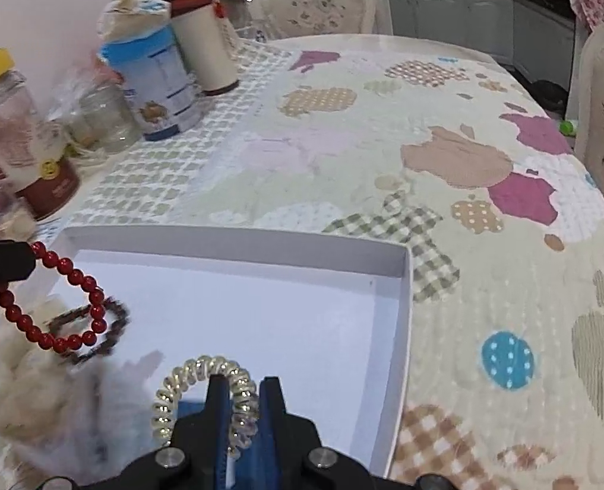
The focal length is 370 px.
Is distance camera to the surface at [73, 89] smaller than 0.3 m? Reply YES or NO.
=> NO.
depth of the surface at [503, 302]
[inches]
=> I'd estimate 9.2 in.
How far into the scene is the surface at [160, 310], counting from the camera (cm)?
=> It's about 26.5 cm away.
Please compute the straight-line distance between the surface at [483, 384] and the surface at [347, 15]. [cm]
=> Around 139.7 cm, point to point.
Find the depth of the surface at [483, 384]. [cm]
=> Estimated at 19.4 cm.
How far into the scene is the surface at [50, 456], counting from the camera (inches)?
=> I'd say 7.0 in.
